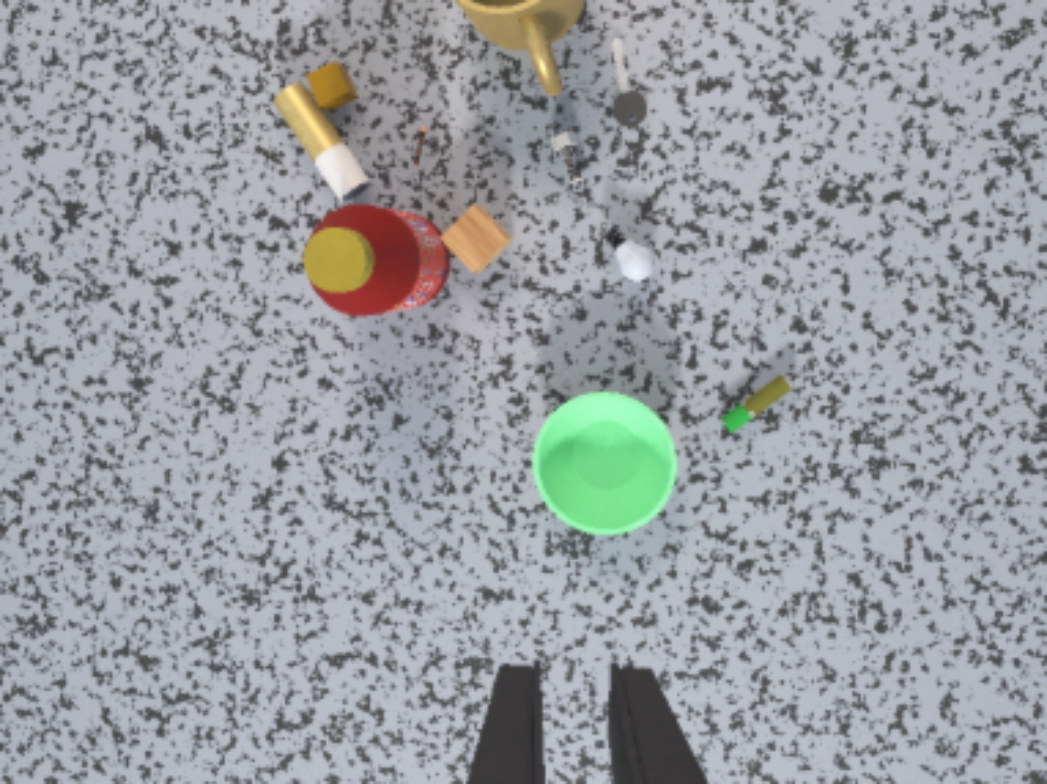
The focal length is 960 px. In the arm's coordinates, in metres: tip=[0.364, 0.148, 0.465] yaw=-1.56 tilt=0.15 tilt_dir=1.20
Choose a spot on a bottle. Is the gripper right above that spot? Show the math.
Bottle: at (376, 259)
Where the gripper would land: (636, 382)
Offset right in the picture: about -0.123 m
Offset up in the picture: about 0.066 m
Picture right, in the arm's axes = (cos(yaw), sin(yaw)) = (cos(-1.56), sin(-1.56)) = (0.011, -1.000)
Picture up, in the arm's axes = (-sin(yaw), cos(yaw)) = (1.000, 0.011)
Move = offset right * picture right + offset up * picture up = -0.123 * (0.011, -1.000) + 0.066 * (1.000, 0.011) = (0.065, 0.124) m
Goal = tip + move = (0.364, 0.148) + (0.065, 0.124) = (0.429, 0.272) m
Distance to move = sqrt(0.065^2 + 0.124^2) = 0.140 m
Lined up (within 0.02 m)? 0.140 >= 0.02, so no
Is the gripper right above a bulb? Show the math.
Bulb: at (629, 256)
Where the gripper would land: (636, 382)
Offset right in the picture: about -0.006 m
Offset up in the picture: about 0.072 m
Picture right, in the arm's axes = (cos(yaw), sin(yaw)) = (cos(-1.56), sin(-1.56)) = (0.011, -1.000)
Picture up, in the arm's axes = (-sin(yaw), cos(yaw)) = (1.000, 0.011)
Move = offset right * picture right + offset up * picture up = -0.006 * (0.011, -1.000) + 0.072 * (1.000, 0.011) = (0.072, 0.007) m
Goal = tip + move = (0.364, 0.148) + (0.072, 0.007) = (0.436, 0.155) m
Distance to move = sqrt(0.072^2 + 0.007^2) = 0.072 m
Lined up (within 0.02 m)? 0.072 >= 0.02, so no
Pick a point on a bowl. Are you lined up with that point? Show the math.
Bowl: at (604, 464)
Where the gripper would land: (636, 382)
Offset right in the picture: about -0.017 m
Offset up in the picture: about -0.048 m
Picture right, in the arm's axes = (cos(yaw), sin(yaw)) = (cos(-1.56), sin(-1.56)) = (0.011, -1.000)
Picture up, in the arm's axes = (-sin(yaw), cos(yaw)) = (1.000, 0.011)
Move = offset right * picture right + offset up * picture up = -0.017 * (0.011, -1.000) + (-0.048) * (1.000, 0.011) = (-0.048, 0.016) m
Goal = tip + move = (0.364, 0.148) + (-0.048, 0.016) = (0.316, 0.164) m
Distance to move = sqrt((-0.048)^2 + 0.016^2) = 0.051 m
Lined up (within 0.02 m)? 0.051 >= 0.02, so no
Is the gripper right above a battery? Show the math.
Battery: at (757, 401)
Where the gripper would land: (636, 382)
Offset right in the picture: about 0.068 m
Offset up in the picture: about -0.007 m
Picture right, in the arm's axes = (cos(yaw), sin(yaw)) = (cos(-1.56), sin(-1.56)) = (0.011, -1.000)
Picture up, in the arm's axes = (-sin(yaw), cos(yaw)) = (1.000, 0.011)
Move = offset right * picture right + offset up * picture up = 0.068 * (0.011, -1.000) + (-0.007) * (1.000, 0.011) = (-0.006, -0.068) m
Goal = tip + move = (0.364, 0.148) + (-0.006, -0.068) = (0.358, 0.080) m
Distance to move = sqrt((-0.006)^2 + (-0.068)^2) = 0.068 m
Lined up (within 0.02 m)? 0.068 >= 0.02, so no
